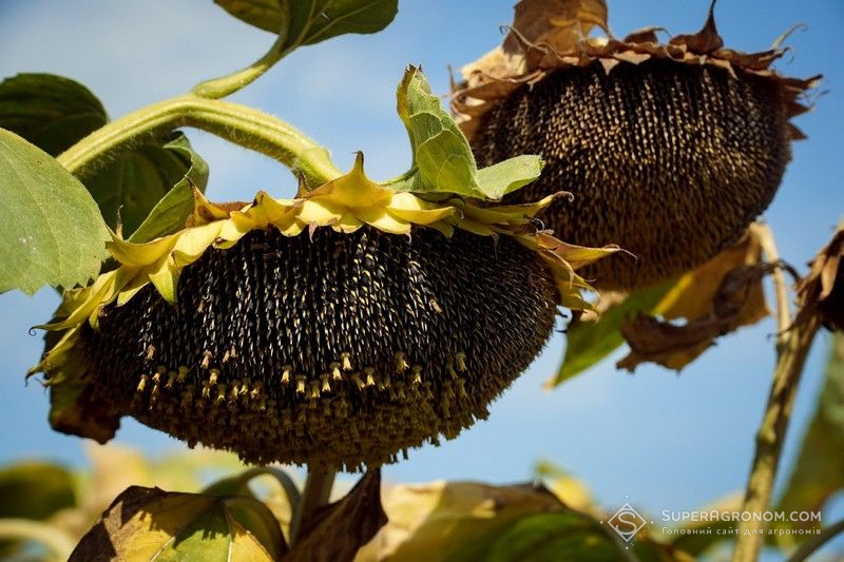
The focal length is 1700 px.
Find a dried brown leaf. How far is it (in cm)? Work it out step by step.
Pixel: (702, 308)
Endpoints: (618, 367), (762, 263)
Span in the image = √((762 - 618)² + (367 - 263)²) = 178 px
Actual span ≈ 10.2 cm
Distance = focal length × actual span / span in the image = 1700 × 10.2 / 178 = 97.4 cm
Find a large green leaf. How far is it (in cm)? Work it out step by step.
Pixel: (184, 528)
Endpoints: (82, 537), (281, 530)
Span in the image = √((281 - 82)² + (537 - 530)²) = 199 px
Actual span ≈ 8.3 cm
Distance = focal length × actual span / span in the image = 1700 × 8.3 / 199 = 70.9 cm
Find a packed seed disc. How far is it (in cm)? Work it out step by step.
Pixel: (326, 345)
Endpoints: (90, 370), (554, 315)
Span in the image = √((554 - 90)² + (370 - 315)²) = 467 px
Actual span ≈ 18.1 cm
Distance = focal length × actual span / span in the image = 1700 × 18.1 / 467 = 65.9 cm
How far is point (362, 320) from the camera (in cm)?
64.9
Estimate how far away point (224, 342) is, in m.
0.647
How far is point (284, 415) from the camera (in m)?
0.655
